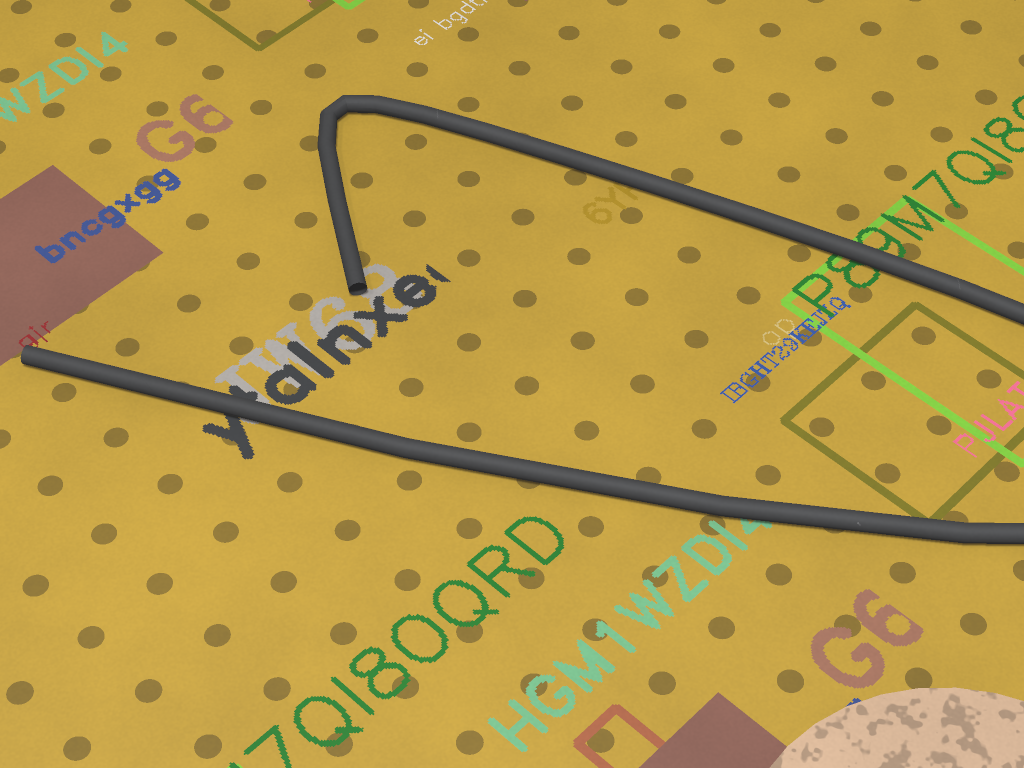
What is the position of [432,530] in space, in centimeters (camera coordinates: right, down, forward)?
(-1.7, 3.1, 46.2)

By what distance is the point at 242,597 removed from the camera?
0.452 metres

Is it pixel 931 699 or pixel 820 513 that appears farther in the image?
pixel 820 513

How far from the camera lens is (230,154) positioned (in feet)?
1.748

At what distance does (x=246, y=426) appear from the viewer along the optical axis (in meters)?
0.480

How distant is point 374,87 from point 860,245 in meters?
0.128

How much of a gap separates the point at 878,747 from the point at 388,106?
0.672ft

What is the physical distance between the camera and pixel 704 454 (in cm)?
47.5

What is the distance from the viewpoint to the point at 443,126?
1.756 ft

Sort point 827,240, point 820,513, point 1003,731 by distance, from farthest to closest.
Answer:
point 827,240
point 820,513
point 1003,731

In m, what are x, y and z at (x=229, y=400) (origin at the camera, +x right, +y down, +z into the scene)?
(-0.062, 0.004, 0.479)

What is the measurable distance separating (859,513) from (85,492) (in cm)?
16.4

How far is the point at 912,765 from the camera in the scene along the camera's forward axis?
422 millimetres

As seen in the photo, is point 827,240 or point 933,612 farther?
point 827,240

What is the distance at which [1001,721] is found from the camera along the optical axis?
1.404ft

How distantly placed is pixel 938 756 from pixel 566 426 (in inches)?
4.31

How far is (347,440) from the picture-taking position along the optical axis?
0.474 meters

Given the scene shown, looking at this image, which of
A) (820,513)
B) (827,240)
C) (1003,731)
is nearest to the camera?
(1003,731)

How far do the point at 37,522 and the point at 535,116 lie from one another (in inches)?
6.35

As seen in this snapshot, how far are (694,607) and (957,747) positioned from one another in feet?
0.197

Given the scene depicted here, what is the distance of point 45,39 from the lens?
0.559 meters

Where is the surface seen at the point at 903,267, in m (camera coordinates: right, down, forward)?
(0.089, -0.027, 0.503)

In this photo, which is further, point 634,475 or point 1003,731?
point 634,475
